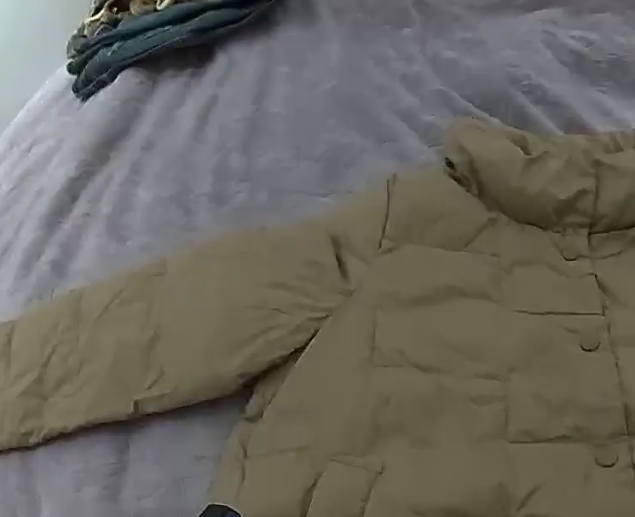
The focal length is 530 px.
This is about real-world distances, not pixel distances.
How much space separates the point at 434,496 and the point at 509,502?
48mm

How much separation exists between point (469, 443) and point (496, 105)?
1.461ft

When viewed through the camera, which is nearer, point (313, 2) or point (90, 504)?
point (90, 504)

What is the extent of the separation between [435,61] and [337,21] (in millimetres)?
198

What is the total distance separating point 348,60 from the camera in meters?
0.746

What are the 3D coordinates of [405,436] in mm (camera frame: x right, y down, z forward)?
(57, 120, 337)

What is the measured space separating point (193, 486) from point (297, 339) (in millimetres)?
140

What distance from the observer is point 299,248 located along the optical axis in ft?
1.537

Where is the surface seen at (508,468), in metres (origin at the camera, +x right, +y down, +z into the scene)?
(0.119, 0.134, 0.299)

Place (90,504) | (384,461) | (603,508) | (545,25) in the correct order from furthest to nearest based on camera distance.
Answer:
(545,25) → (90,504) → (384,461) → (603,508)

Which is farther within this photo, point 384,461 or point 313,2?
point 313,2

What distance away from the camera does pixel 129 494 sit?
375 millimetres

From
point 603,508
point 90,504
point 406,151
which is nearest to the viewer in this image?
point 603,508

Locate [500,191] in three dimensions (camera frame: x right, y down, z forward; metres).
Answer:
(0.167, -0.066, 0.467)

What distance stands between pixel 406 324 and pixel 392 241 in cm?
9.0

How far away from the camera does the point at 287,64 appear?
763 mm

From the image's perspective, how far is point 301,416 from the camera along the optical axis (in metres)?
0.365

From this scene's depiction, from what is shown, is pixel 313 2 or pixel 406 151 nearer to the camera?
pixel 406 151

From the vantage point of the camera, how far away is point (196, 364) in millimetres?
406

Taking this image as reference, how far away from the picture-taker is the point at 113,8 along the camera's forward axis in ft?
3.268

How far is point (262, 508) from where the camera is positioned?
0.316 m

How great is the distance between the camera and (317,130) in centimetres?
64.2

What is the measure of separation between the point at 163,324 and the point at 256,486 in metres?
0.173
